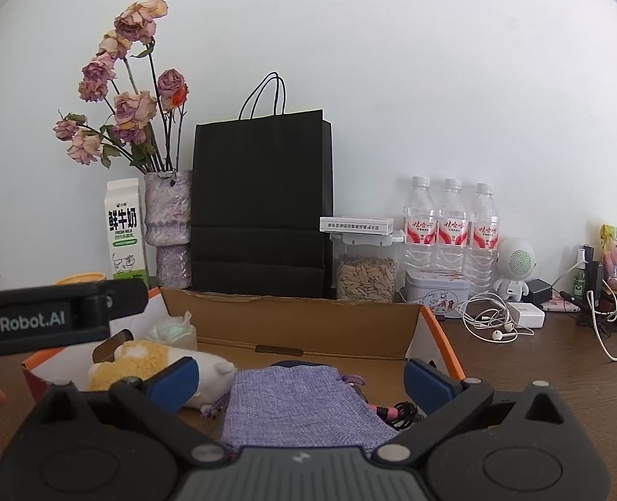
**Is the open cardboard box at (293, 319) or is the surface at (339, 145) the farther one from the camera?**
The surface at (339, 145).

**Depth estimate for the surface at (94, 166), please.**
736 mm.

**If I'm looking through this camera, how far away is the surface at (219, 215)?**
557 mm.

